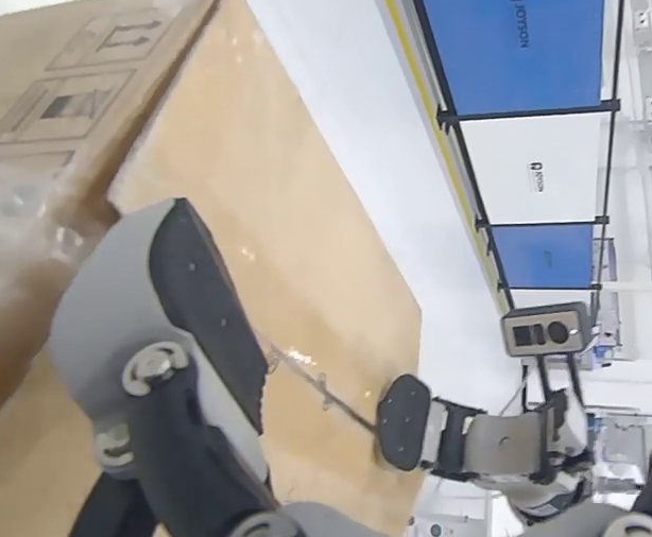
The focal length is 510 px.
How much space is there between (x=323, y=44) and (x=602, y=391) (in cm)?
623.3

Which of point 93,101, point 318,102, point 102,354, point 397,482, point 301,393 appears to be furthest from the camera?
point 318,102

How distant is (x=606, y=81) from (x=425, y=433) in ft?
9.925

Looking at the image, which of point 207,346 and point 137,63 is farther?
point 137,63

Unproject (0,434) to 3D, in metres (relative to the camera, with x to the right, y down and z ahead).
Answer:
(-0.079, 0.040, 0.148)

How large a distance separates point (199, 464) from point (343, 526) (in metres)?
0.023

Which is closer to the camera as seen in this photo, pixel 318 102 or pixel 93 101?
pixel 93 101

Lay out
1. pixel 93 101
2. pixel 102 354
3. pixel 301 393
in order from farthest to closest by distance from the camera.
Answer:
pixel 301 393, pixel 93 101, pixel 102 354

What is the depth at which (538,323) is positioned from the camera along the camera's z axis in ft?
1.232

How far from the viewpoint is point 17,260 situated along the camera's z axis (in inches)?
5.96

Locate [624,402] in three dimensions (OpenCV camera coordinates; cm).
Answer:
(382.5, 180.6, 609.9)

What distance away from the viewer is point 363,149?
7.199 feet

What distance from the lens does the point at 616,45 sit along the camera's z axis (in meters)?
2.400

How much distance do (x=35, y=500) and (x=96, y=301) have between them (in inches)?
3.60

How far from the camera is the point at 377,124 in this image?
91.32 inches

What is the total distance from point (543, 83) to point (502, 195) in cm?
122.0

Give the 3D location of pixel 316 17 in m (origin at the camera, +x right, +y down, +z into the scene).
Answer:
(-0.045, -0.908, 1.808)

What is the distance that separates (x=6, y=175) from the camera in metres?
0.174

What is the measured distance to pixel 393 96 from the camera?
251.8 cm

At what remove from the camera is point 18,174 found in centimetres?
17.3

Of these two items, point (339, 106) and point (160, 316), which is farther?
point (339, 106)

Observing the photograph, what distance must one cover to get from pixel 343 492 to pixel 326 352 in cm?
8.4

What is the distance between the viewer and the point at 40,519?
15.9 cm
